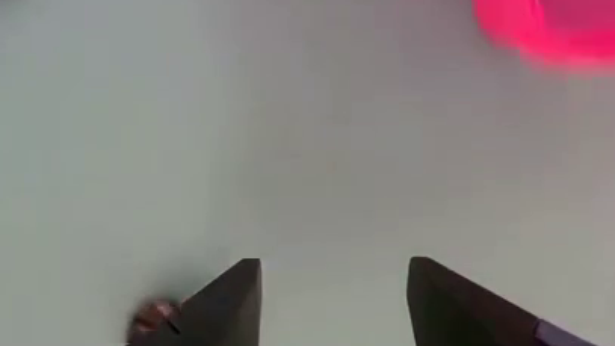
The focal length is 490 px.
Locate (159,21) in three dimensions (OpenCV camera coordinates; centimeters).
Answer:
(-5.7, -5.8, 19.3)

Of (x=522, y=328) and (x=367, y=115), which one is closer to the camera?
(x=522, y=328)

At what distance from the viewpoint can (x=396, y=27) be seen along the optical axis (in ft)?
0.63

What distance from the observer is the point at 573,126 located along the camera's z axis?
0.640 feet

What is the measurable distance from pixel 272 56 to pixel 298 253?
3.20 inches

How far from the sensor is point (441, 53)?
0.19m

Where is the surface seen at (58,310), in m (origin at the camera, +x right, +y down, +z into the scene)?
(-0.113, 0.062, 0.216)

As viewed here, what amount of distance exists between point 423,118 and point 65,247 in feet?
0.53

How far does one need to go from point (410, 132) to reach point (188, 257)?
0.11 meters

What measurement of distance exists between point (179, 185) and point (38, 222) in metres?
0.07

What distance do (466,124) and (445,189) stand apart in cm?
2.7

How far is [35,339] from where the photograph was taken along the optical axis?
0.717 feet

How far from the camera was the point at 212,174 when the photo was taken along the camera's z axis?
203 mm

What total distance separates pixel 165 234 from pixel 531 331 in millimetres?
166

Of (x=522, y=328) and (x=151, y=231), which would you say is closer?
(x=522, y=328)

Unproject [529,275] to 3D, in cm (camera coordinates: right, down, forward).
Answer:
(9.4, 4.4, 20.6)

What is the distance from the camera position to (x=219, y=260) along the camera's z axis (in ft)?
0.69

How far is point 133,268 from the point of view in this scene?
21.1cm

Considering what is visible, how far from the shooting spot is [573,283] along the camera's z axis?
0.21 meters

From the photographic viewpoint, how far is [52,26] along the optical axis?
0.19 metres
